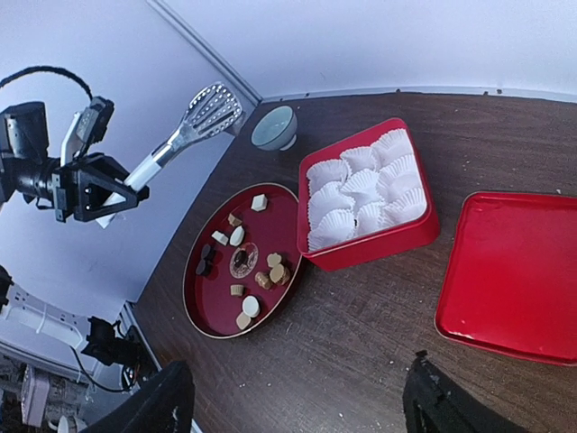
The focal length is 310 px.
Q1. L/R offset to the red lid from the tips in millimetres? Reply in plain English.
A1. Estimate: 229 mm right.

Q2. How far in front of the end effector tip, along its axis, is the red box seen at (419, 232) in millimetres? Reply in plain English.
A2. 239 mm forward.

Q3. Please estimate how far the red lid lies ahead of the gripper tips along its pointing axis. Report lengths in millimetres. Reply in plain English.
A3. Looks like 141 mm.

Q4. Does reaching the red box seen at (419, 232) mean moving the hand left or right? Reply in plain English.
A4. Should be right.

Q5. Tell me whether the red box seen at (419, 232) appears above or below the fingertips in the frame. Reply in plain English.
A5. The red box seen at (419, 232) appears above the fingertips in the frame.

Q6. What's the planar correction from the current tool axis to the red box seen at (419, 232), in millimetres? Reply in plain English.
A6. Move the gripper 146 mm right and 67 mm down.

